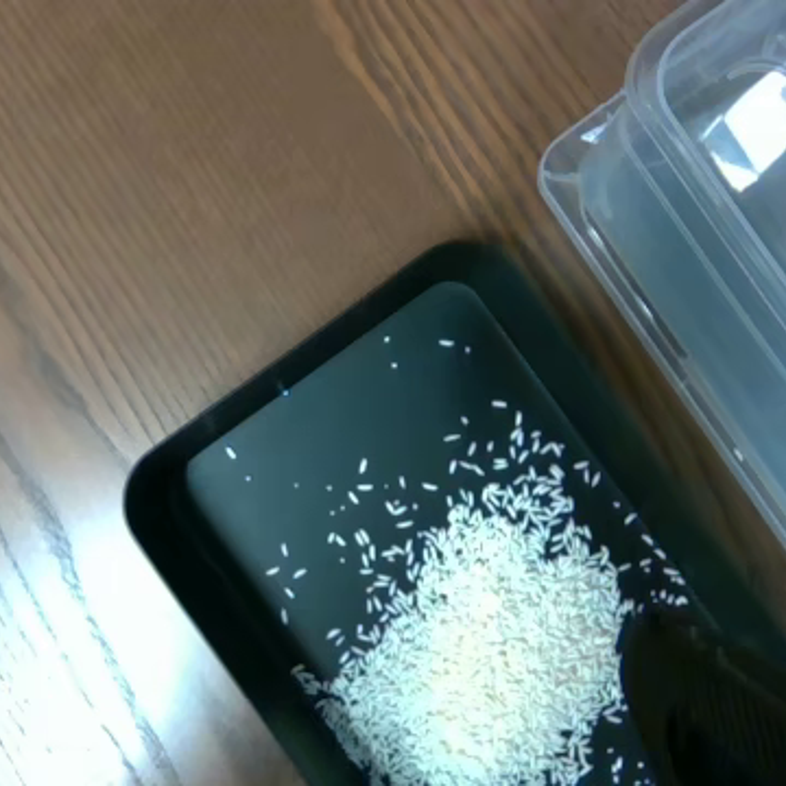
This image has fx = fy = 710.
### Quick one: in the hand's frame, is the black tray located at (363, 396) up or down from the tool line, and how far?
Move 7.0cm down.

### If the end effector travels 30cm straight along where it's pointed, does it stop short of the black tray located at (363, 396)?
No.

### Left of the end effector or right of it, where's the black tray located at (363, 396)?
Right, that's it.

